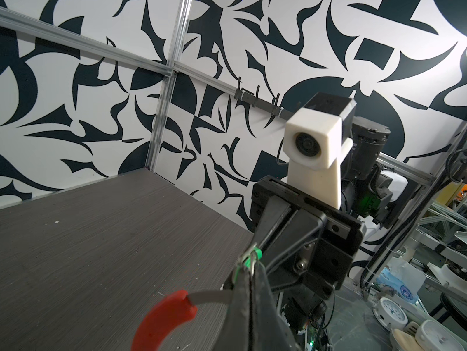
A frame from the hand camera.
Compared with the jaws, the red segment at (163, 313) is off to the left.
